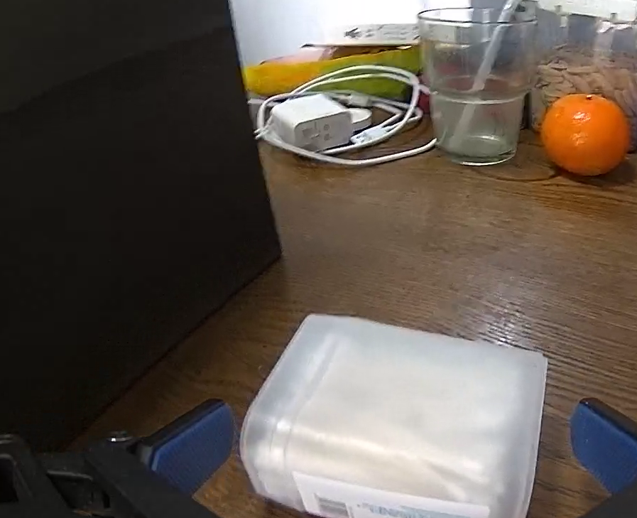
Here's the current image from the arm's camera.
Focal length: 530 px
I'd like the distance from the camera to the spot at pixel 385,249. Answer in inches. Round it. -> roughly 11in
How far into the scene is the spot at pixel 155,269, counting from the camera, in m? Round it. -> roughly 0.23m
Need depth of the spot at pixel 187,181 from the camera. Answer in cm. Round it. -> roughly 23cm
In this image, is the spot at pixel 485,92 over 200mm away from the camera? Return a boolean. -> true
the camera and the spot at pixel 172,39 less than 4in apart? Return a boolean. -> false
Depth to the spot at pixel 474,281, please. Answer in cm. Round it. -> roughly 26cm
